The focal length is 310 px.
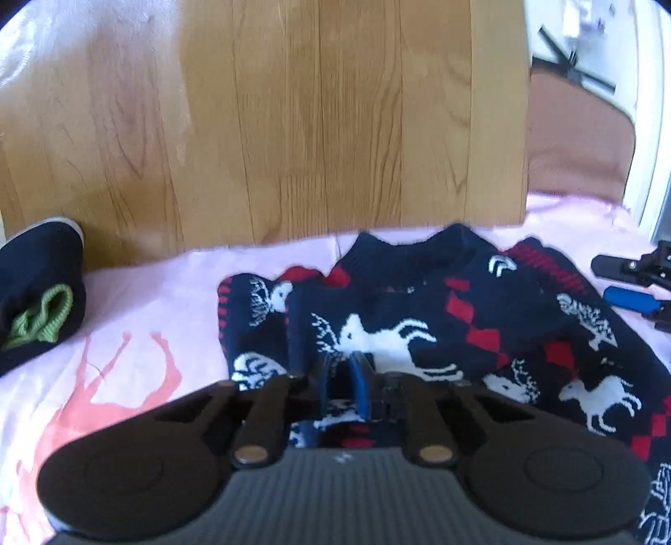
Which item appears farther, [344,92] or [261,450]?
[344,92]

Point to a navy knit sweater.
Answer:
[420, 319]

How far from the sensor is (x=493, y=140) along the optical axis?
342mm

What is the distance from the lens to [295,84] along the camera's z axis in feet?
0.923

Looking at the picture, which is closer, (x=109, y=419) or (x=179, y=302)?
(x=109, y=419)

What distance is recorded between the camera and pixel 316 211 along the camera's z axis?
0.363m

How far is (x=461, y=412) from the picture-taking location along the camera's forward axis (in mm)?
78

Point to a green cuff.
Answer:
(50, 327)

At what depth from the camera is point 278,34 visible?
246 millimetres

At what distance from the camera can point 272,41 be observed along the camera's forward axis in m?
0.249

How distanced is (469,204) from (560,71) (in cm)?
27.1

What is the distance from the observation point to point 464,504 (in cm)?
4.2

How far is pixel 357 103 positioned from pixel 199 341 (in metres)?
0.284

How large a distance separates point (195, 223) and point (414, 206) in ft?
0.879

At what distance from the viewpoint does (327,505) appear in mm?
45

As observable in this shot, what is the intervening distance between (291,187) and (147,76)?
22.0 centimetres

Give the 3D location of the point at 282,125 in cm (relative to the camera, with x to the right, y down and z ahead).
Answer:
(-6.2, -17.1, 30.4)

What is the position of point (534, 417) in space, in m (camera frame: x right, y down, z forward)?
(0.051, 0.035, 0.066)

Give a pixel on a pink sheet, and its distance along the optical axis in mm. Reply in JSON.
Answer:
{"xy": [147, 302], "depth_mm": 261}

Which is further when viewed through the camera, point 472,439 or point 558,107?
point 558,107
